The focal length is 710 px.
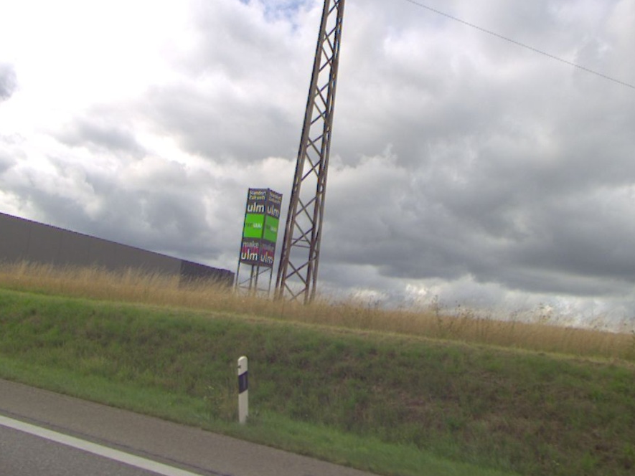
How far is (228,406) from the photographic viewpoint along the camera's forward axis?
9.69 m

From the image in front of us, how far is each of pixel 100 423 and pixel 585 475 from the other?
5.98 m

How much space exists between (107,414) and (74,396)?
165cm

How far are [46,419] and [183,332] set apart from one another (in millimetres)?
6117

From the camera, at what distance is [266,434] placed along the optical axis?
8.80 metres

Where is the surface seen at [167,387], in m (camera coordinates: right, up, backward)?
(-2.61, -2.49, -12.01)

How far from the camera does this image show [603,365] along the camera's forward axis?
10941 mm

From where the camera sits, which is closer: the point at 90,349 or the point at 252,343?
the point at 252,343

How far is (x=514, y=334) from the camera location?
14393 mm

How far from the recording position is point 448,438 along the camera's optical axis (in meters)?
9.62

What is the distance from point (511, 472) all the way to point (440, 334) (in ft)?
20.9

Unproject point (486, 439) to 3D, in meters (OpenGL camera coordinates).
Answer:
(2.31, -2.65, -9.55)

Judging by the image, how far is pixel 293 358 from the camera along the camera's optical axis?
40.1 feet

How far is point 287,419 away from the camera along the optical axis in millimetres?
10492

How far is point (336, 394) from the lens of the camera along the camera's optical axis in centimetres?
1104

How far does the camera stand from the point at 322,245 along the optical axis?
2091 centimetres

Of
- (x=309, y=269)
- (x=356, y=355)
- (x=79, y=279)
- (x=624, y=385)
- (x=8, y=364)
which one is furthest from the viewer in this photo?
(x=309, y=269)

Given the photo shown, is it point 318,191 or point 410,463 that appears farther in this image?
point 318,191

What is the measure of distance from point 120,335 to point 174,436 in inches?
265

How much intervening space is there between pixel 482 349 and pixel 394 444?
3.05 metres

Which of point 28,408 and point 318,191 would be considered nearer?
point 28,408

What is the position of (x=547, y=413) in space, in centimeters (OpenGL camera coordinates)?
(325, -238, -989)

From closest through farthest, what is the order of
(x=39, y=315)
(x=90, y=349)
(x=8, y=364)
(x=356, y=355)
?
(x=356, y=355)
(x=8, y=364)
(x=90, y=349)
(x=39, y=315)
